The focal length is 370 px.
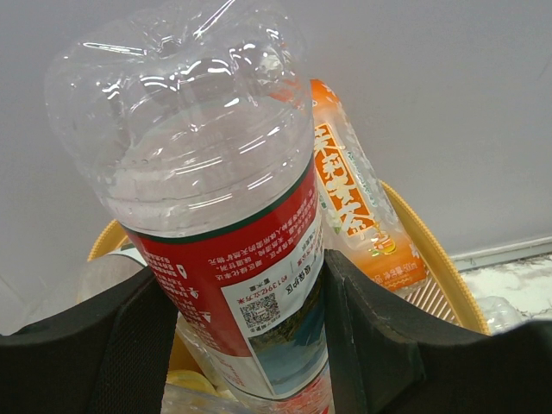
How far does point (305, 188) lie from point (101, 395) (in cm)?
6.3

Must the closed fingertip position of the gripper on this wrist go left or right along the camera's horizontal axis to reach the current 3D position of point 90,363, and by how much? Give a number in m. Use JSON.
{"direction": "left", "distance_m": 0.023}

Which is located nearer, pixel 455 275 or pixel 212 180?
pixel 212 180

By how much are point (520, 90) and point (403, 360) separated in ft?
1.521

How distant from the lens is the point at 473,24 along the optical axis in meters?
0.352

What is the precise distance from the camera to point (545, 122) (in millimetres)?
462

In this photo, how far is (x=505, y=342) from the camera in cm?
4.1

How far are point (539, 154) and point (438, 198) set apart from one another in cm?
14.0

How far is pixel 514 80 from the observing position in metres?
0.408

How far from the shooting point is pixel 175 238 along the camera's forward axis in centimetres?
8.4

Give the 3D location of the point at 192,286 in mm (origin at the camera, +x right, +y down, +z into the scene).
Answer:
(-22, 21, 97)

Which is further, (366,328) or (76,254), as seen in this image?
(76,254)

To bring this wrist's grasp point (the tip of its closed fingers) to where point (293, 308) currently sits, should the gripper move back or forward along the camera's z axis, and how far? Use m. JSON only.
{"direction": "back", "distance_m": 0.036}

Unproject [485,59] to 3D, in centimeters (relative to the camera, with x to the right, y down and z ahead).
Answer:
(21.2, -15.0, 38.2)

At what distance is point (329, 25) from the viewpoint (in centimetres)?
32.6

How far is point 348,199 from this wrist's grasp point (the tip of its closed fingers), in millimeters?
134

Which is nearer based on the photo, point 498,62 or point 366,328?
point 366,328

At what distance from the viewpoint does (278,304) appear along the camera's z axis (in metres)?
0.107

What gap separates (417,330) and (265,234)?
0.127 ft

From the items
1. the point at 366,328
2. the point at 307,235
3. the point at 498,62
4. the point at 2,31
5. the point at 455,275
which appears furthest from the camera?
the point at 498,62

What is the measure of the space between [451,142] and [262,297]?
0.424 meters

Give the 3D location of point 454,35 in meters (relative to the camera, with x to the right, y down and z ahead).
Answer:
(0.168, -0.162, 0.356)

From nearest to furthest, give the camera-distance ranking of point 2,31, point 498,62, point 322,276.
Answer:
point 322,276
point 2,31
point 498,62

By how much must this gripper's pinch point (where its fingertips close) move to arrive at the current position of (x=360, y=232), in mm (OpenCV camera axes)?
(68, -3, 109)

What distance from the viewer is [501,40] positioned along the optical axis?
14.59 inches

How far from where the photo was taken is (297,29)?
321 millimetres

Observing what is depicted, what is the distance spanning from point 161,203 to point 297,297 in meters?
0.051
